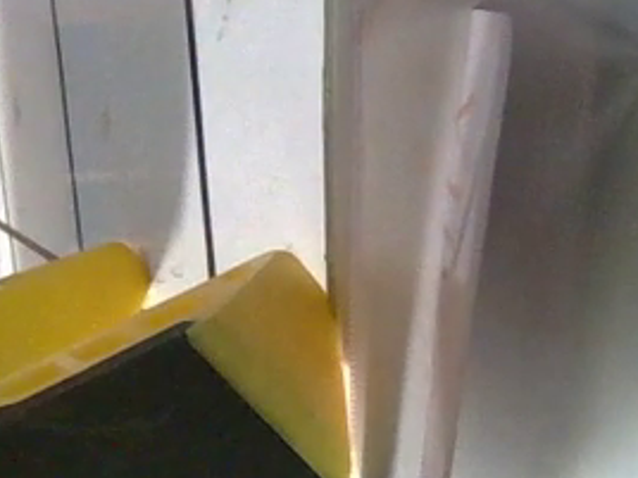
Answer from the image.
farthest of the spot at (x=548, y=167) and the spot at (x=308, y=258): spot at (x=308, y=258)
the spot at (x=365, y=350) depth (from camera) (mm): 146
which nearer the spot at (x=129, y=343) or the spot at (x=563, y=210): spot at (x=563, y=210)
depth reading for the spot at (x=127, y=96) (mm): 238
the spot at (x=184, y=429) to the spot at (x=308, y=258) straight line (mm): 52
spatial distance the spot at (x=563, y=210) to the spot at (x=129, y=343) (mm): 62
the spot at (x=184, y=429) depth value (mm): 126
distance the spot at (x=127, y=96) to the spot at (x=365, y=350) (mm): 120
